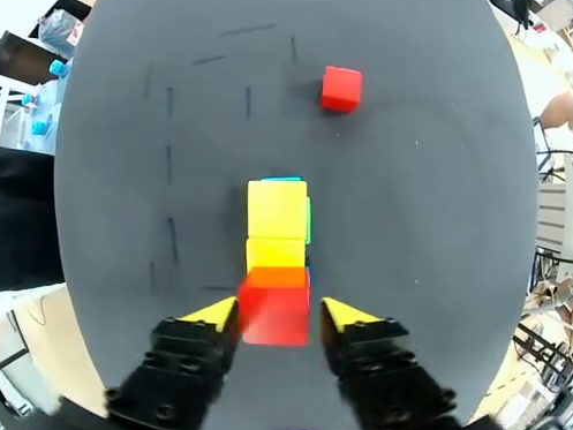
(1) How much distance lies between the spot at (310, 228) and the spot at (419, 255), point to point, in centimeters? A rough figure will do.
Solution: I get 11cm.
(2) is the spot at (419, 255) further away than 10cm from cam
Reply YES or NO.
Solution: YES.
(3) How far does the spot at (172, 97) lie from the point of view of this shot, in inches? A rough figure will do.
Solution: Maybe 8in.
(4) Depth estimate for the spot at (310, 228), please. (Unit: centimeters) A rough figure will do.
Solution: About 21cm from the camera.
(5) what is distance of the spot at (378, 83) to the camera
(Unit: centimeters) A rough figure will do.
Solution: It's 20cm away.
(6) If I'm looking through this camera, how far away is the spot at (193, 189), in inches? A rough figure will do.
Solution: Its depth is about 9in.
